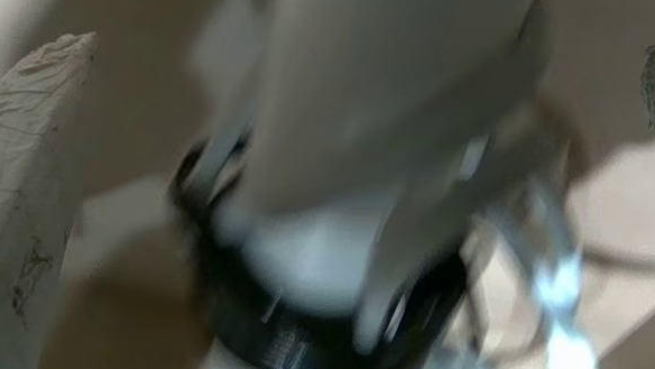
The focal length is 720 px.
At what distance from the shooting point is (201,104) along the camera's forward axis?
0.172 m

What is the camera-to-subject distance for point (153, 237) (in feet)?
0.685

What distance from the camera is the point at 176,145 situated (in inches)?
7.20

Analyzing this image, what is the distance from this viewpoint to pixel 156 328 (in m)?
0.218

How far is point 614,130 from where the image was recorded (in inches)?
6.64

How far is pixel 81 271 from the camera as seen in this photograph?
0.221 metres

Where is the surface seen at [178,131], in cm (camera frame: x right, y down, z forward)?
(-3.7, -1.3, 17.9)

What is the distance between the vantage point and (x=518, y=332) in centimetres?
23.4

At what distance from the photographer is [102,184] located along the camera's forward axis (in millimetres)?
197

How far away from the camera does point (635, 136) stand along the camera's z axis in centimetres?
17.0
